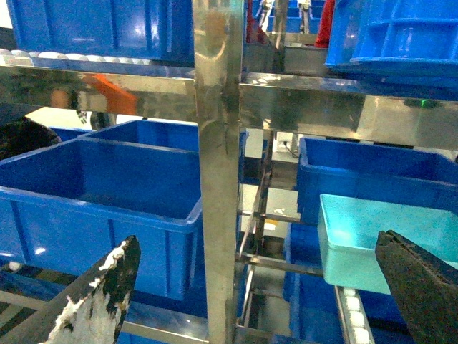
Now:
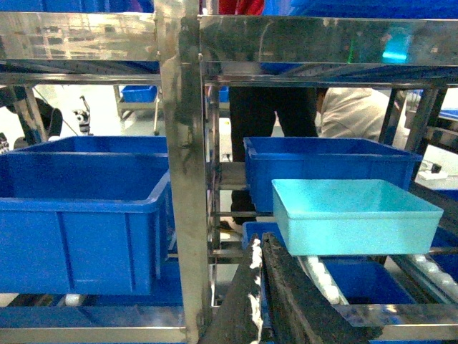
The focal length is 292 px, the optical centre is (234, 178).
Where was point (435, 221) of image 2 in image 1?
out of view
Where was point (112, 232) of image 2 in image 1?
[153, 244]
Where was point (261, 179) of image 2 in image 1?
[309, 192]
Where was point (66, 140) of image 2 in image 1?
[130, 124]
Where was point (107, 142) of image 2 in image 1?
[167, 130]
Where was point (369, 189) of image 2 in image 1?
[431, 220]
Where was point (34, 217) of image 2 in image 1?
[90, 220]
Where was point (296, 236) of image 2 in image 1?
[334, 267]
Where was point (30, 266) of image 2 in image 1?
[85, 259]
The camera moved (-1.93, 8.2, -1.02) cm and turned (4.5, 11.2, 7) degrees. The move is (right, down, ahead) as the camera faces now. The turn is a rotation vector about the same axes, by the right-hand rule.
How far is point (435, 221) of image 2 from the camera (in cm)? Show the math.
In image 1: out of view, so can't triangulate
Depth ~ 59.1 cm
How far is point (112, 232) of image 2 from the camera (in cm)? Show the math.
In image 1: (153, 244)
Lens distortion: small
With the camera's turn undone = (153, 244) rotated by (-4.5, -11.2, -7) degrees = (96, 289)
Shift in y = 289 - 232 = 57 px
Pixels from centre = 289 - 178 = 111 px
Depth = (focal length * move down - pixels from centre * move ahead) / shift = (292 * 8.2 - 111 * (-1.02)) / 57 = (2394.4 - (-113.22)) / 57 = 2507.62 / 57 = 44.0 cm
